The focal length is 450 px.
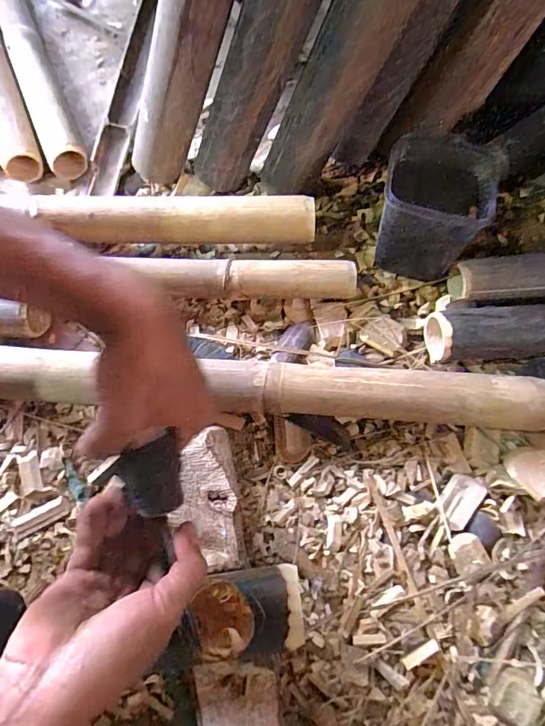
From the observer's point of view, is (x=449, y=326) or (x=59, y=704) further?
(x=449, y=326)

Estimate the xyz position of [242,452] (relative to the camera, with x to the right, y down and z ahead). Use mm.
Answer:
(-33, 100, 502)

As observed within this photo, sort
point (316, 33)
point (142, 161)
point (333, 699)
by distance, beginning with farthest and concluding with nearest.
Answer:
1. point (142, 161)
2. point (316, 33)
3. point (333, 699)

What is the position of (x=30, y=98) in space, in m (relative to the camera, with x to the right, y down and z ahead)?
(-0.338, -0.371, 0.631)

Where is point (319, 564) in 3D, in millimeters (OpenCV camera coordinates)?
(47, 204, 455)

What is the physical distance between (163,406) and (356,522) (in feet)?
0.91

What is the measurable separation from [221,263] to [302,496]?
0.919 ft

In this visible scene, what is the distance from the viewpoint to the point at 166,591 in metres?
0.28

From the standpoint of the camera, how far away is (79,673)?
240 mm

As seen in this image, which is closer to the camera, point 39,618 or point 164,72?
point 39,618

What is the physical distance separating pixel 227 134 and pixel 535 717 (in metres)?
0.68

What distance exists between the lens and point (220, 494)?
1.440 feet

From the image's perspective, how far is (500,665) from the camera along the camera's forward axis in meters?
0.42

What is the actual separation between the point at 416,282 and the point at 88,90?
59.5 centimetres

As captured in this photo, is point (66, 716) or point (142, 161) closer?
point (66, 716)

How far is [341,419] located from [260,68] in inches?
15.48

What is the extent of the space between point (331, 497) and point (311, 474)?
0.106ft

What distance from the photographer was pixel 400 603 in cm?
44.4

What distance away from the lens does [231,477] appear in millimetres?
447

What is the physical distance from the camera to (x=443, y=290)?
0.57m

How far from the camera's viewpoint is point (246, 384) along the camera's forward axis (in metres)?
0.46

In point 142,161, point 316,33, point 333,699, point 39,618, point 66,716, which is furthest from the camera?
point 142,161

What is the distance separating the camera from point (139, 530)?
337 mm
